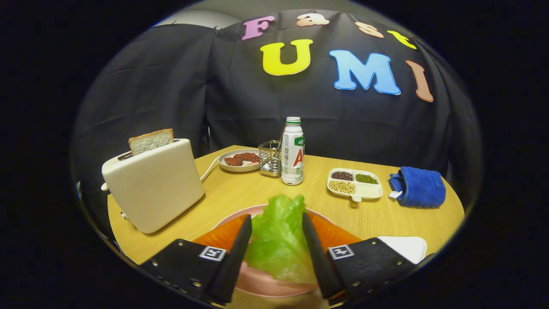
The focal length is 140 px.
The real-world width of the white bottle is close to 5.7 cm.
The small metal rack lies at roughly 40.1 cm from the camera.
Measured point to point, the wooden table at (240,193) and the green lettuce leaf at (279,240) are 23.7 cm apart.
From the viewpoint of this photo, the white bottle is 33.1 cm away.
